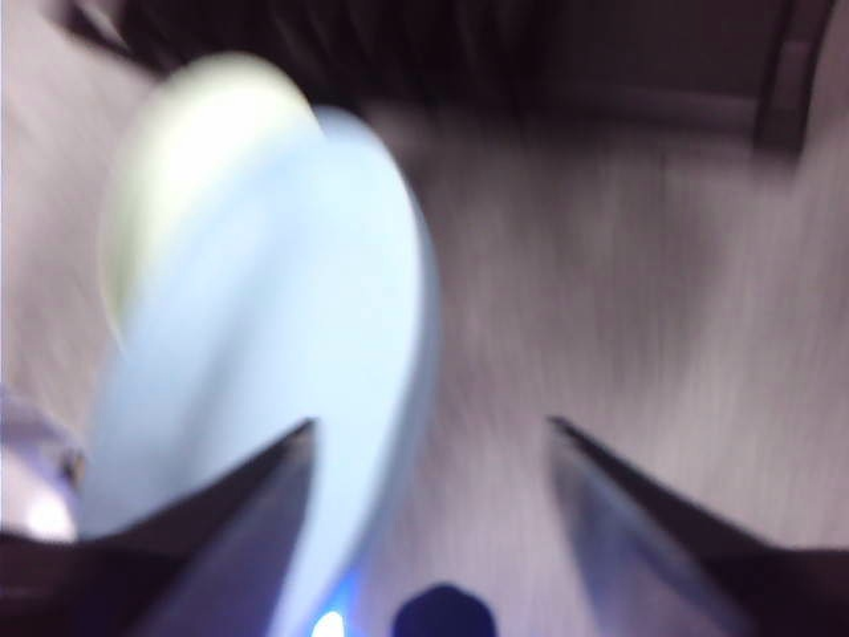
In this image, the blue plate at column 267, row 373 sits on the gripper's left.
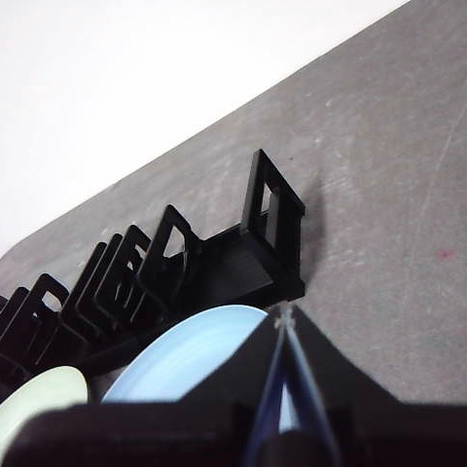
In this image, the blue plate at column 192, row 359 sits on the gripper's left.
